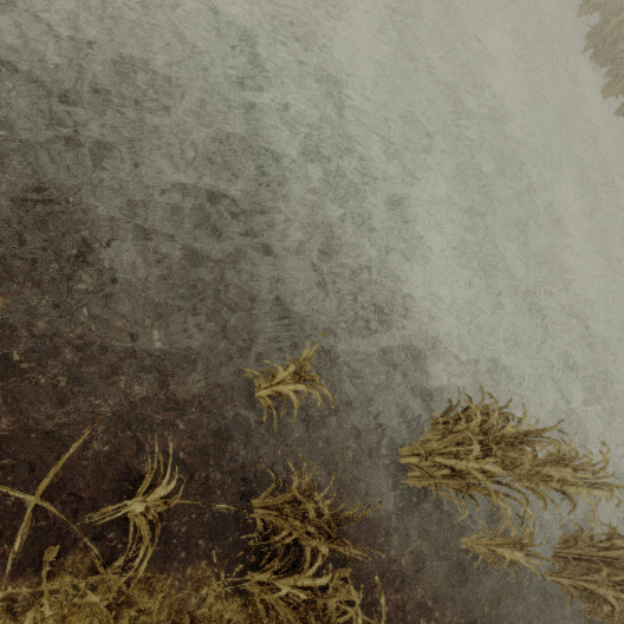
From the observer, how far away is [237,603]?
469cm

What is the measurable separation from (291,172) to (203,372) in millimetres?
3243

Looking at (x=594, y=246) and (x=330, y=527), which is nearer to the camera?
(x=330, y=527)

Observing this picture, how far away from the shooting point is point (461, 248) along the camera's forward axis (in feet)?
26.6

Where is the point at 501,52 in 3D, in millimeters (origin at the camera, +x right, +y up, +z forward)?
(5461, 7508, 11589)

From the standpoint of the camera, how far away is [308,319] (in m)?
5.99

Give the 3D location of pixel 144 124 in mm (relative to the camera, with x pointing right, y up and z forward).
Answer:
(-2110, 2415, 5601)

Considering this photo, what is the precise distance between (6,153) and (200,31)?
3457 mm

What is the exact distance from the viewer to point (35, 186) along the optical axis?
4798 millimetres

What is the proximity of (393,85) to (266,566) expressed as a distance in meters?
8.38

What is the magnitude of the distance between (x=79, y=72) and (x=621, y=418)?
11.3 metres

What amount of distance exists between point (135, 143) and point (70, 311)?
2224mm

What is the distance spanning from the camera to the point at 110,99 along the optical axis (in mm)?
5469

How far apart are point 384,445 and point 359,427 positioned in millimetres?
446

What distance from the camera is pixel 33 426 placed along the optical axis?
429 cm

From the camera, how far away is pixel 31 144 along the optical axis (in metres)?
4.89

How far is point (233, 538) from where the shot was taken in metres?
4.83

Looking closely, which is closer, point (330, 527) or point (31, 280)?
point (330, 527)

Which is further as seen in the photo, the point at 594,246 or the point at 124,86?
the point at 594,246

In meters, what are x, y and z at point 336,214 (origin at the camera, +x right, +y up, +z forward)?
(0.39, 1.55, 6.78)

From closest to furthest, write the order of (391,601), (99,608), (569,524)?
(99,608), (391,601), (569,524)

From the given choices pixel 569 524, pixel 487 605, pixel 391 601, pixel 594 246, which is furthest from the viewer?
pixel 594 246

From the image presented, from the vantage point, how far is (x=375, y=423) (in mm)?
6039
